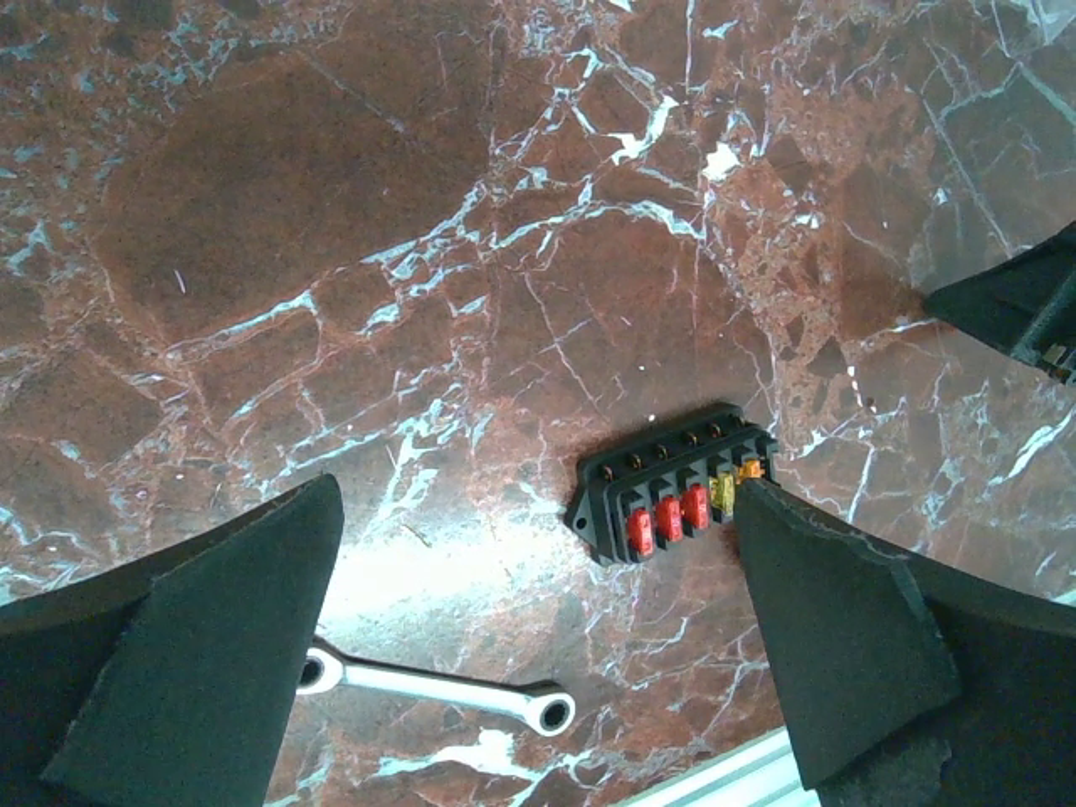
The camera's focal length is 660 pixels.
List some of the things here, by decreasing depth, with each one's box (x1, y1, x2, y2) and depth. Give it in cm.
- silver ratcheting wrench: [298, 647, 575, 736]; 30.4 cm
- black fuse box: [565, 404, 777, 565]; 27.8 cm

